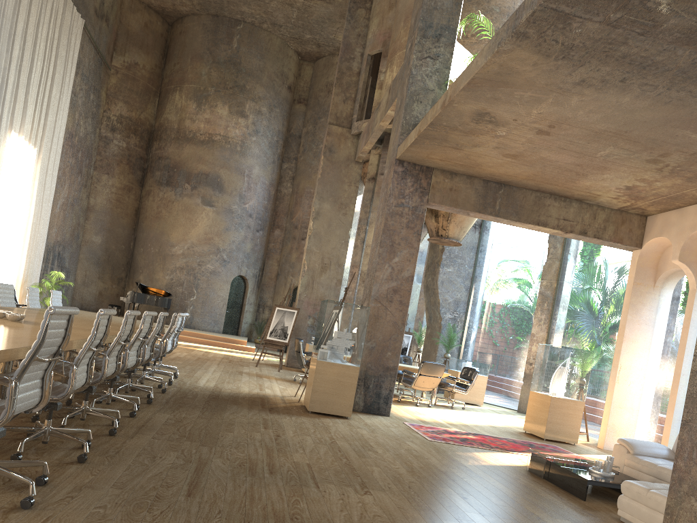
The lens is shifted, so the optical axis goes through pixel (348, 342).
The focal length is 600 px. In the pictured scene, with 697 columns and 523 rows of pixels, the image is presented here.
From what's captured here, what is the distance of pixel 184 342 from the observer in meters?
18.8

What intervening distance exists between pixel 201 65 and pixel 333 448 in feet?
64.7

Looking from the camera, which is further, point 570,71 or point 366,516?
point 570,71

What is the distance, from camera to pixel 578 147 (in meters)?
7.25

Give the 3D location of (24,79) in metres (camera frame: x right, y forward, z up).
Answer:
(-7.62, 14.06, 6.18)

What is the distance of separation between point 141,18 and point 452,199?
18.0 metres

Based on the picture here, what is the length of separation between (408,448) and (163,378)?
164 inches

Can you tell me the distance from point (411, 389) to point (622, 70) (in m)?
10.9

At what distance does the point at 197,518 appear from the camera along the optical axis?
10.7 feet

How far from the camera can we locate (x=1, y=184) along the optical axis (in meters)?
13.8

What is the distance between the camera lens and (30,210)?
1569cm

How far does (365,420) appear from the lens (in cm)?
829

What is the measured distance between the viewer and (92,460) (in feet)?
13.2

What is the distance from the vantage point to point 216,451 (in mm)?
4900

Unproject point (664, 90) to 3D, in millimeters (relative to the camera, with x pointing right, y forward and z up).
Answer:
(2910, 5505, 2320)

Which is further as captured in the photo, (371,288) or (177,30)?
(177,30)

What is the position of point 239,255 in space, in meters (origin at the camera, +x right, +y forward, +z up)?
(-4.05, 22.32, 3.26)

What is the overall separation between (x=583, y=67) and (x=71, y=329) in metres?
4.80

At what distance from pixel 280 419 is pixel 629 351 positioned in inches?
240

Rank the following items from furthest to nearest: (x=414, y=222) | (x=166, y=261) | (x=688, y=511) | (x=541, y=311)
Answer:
(x=166, y=261), (x=541, y=311), (x=414, y=222), (x=688, y=511)

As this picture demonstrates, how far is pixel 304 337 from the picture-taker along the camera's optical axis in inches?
624

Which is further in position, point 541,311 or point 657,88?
point 541,311

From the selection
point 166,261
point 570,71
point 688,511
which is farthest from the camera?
point 166,261
